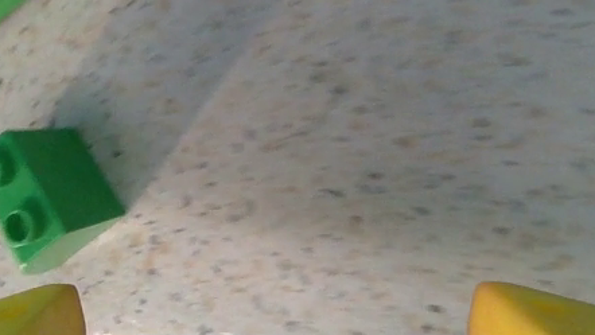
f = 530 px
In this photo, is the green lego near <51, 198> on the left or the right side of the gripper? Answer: left
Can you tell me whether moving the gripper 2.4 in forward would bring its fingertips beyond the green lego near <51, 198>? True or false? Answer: true
